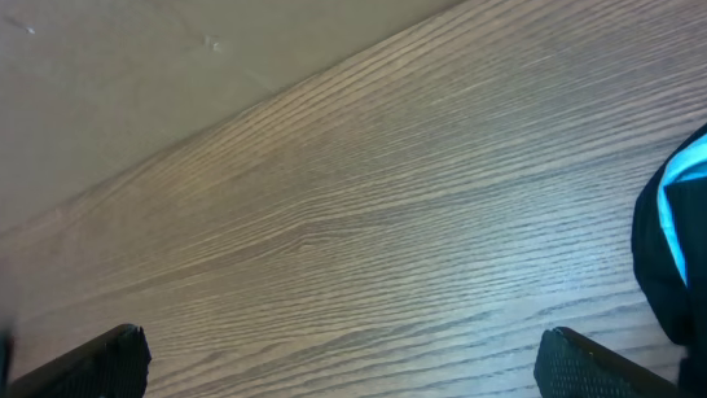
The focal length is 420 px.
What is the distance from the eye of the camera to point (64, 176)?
573mm

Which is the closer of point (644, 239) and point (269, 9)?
point (644, 239)

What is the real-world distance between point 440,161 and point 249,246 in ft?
0.695

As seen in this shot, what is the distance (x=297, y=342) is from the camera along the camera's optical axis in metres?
0.372

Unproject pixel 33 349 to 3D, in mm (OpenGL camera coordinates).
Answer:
(-470, -220, -600)

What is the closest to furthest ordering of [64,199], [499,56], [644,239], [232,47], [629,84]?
[644,239], [629,84], [499,56], [232,47], [64,199]

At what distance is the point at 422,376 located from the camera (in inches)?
12.27

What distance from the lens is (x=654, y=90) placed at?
10.90 inches

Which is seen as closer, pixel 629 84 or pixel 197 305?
pixel 629 84

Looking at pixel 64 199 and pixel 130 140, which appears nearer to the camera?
pixel 130 140

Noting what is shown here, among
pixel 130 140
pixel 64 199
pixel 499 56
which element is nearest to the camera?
pixel 499 56

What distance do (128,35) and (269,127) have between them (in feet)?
0.511

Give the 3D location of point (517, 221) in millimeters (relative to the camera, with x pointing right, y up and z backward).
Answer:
(117, -16, -303)

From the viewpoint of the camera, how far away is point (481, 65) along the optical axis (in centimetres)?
34.3

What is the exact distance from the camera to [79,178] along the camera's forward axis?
58.3 centimetres

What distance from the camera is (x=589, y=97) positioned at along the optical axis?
0.970 feet

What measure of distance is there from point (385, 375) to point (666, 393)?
0.284m

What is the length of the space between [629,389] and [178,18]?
38.6 centimetres

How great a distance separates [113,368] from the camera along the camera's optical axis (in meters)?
0.081

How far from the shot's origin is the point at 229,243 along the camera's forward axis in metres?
0.443

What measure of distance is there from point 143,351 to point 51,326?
647 millimetres

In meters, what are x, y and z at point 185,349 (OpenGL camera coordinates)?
(-0.178, -0.160, -0.441)

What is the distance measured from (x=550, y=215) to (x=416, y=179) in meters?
0.105
